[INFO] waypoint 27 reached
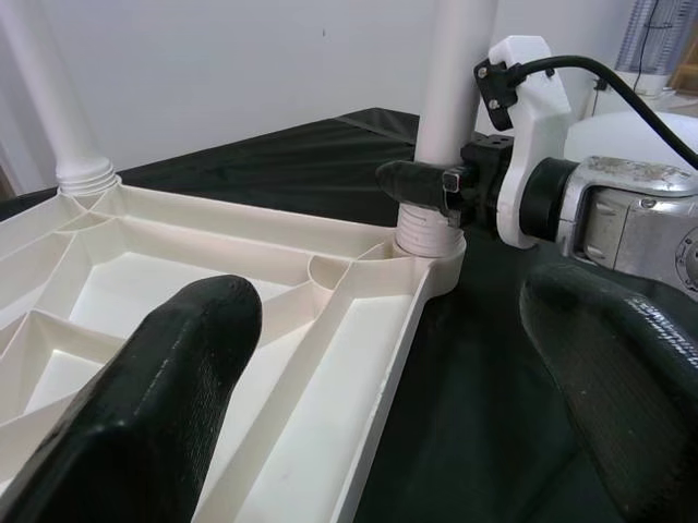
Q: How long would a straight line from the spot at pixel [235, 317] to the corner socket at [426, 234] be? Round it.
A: 25 cm
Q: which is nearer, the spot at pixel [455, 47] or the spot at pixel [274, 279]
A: the spot at pixel [455, 47]
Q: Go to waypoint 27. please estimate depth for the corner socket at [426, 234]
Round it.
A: 32 cm
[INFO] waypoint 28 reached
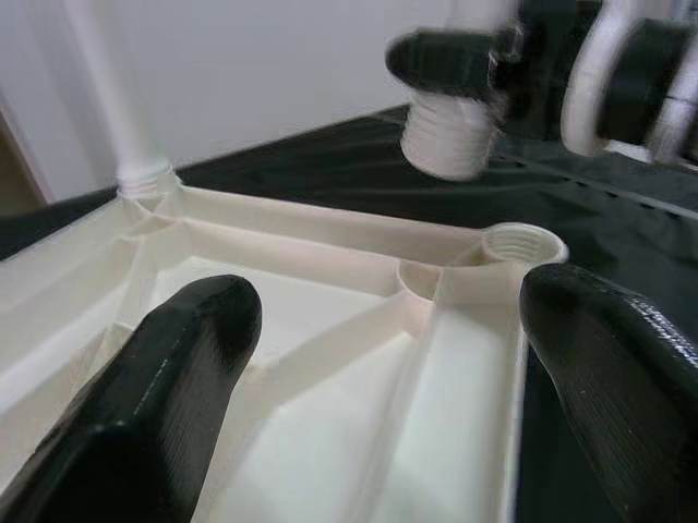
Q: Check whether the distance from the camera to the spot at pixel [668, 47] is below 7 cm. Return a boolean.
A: false
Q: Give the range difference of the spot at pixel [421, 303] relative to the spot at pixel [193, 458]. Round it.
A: 21 cm
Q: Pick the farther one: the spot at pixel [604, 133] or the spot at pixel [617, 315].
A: the spot at pixel [604, 133]
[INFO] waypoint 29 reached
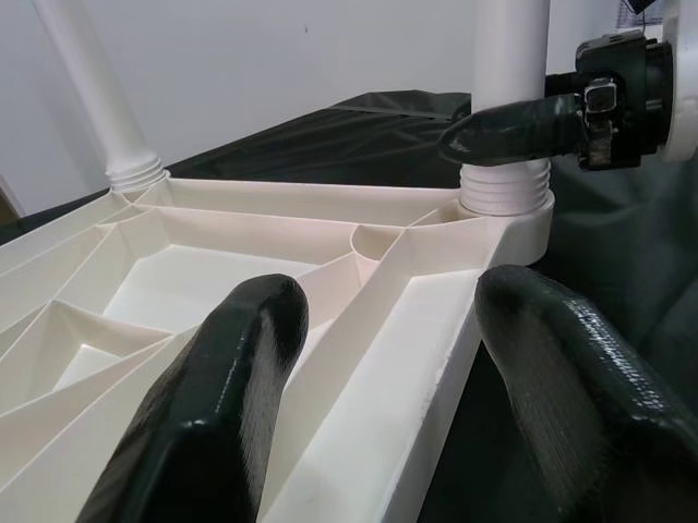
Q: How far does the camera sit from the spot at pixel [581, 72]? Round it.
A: 23 cm
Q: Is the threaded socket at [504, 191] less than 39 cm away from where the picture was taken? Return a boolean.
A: true
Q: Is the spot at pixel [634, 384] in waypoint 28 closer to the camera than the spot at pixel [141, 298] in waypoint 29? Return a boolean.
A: true
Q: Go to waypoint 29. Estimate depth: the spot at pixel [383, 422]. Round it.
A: 18 cm
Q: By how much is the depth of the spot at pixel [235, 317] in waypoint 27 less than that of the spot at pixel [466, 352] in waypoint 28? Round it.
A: 16 cm
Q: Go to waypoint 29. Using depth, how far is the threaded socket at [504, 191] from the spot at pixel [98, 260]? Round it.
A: 28 cm
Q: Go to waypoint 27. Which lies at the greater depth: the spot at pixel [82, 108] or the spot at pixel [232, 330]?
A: the spot at pixel [82, 108]
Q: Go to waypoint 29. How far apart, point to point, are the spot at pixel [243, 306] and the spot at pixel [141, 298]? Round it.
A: 27 cm
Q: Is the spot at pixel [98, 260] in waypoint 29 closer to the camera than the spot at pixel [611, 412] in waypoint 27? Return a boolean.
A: false
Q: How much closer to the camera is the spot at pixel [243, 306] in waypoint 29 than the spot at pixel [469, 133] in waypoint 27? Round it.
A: 21 cm
